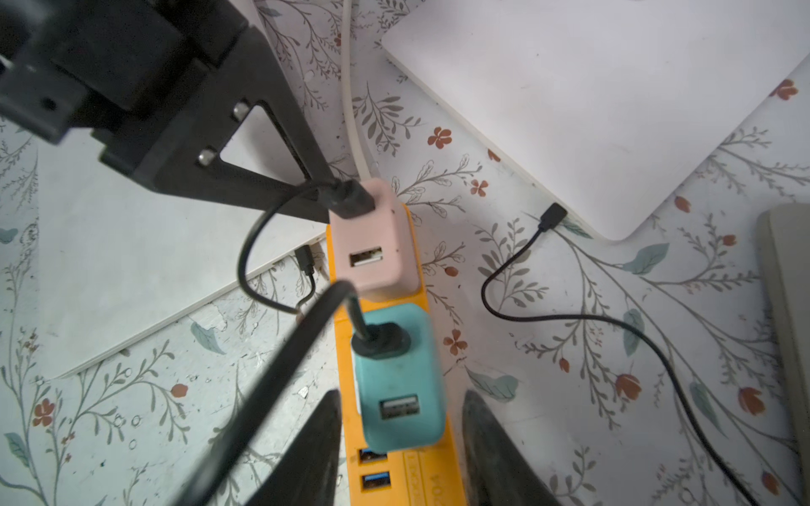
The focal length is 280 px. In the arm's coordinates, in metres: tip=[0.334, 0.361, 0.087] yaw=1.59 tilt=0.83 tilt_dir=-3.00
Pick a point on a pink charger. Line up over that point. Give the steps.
Pink charger: pixel (372, 245)
Where the gripper would land: (402, 409)
Error right in the picture ≈ -0.010 m
Error up in the picture ≈ 0.051 m
Picture right, in the arm's axes = (cos(yaw), sin(yaw)) = (cos(1.59), sin(1.59)) = (-0.019, 1.000)
Picture up, in the arm's axes = (-sin(yaw), cos(yaw)) = (-1.000, -0.019)
Move = error right * picture right + error up * picture up = -0.010 * (-0.019, 1.000) + 0.051 * (-1.000, -0.019) = (-0.051, -0.011) m
New position = tip + move = (0.334, 0.361) + (-0.051, -0.011) = (0.283, 0.350) m
Distance to move = sqrt((-0.051)^2 + (-0.011)^2) = 0.052 m
Lined up before the move (within 0.02 m)? 0.052 >= 0.02, so no
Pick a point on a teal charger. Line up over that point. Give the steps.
Teal charger: pixel (395, 380)
Where the gripper would land: (402, 409)
Error right in the picture ≈ -0.002 m
Error up in the picture ≈ 0.008 m
Picture right, in the arm's axes = (cos(yaw), sin(yaw)) = (cos(1.59), sin(1.59)) = (-0.019, 1.000)
Picture up, in the arm's axes = (-sin(yaw), cos(yaw)) = (-1.000, -0.019)
Move = error right * picture right + error up * picture up = -0.002 * (-0.019, 1.000) + 0.008 * (-1.000, -0.019) = (-0.008, -0.002) m
New position = tip + move = (0.334, 0.361) + (-0.008, -0.002) = (0.326, 0.359) m
Distance to move = sqrt((-0.008)^2 + (-0.002)^2) = 0.008 m
Lined up before the move (within 0.02 m)? 0.008 < 0.02, so yes
